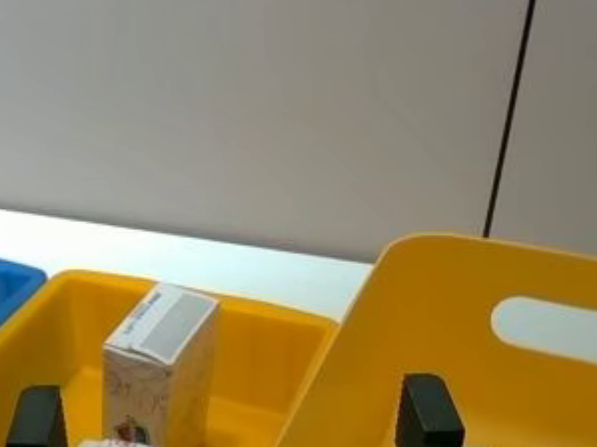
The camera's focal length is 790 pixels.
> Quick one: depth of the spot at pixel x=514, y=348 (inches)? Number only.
17.5
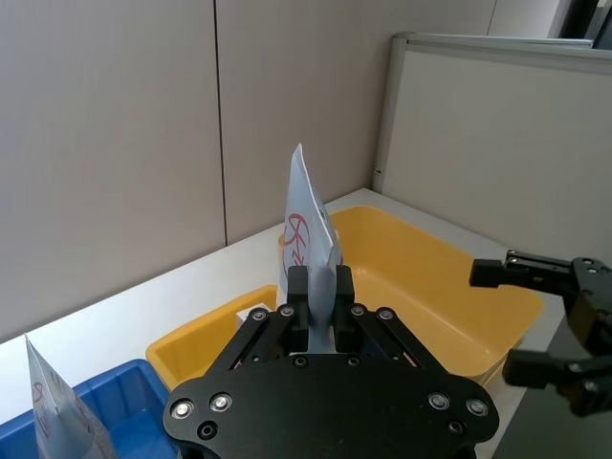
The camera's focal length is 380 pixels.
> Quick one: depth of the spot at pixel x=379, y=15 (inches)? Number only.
28.1
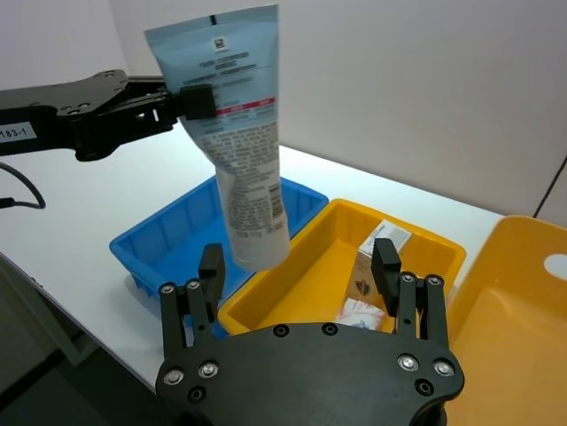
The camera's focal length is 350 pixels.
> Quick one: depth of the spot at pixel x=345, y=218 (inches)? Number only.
19.3
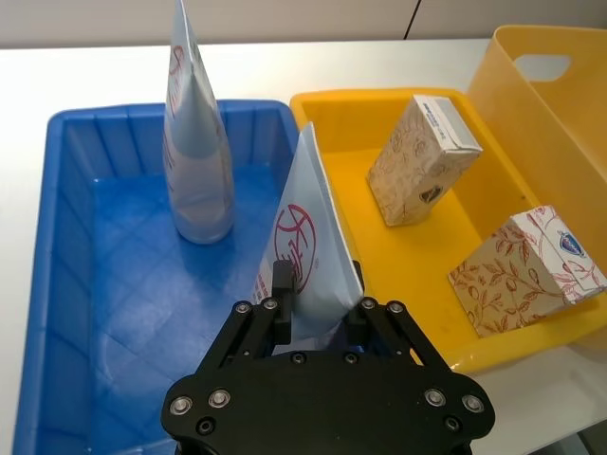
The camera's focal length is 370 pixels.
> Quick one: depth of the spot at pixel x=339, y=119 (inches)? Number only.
13.6
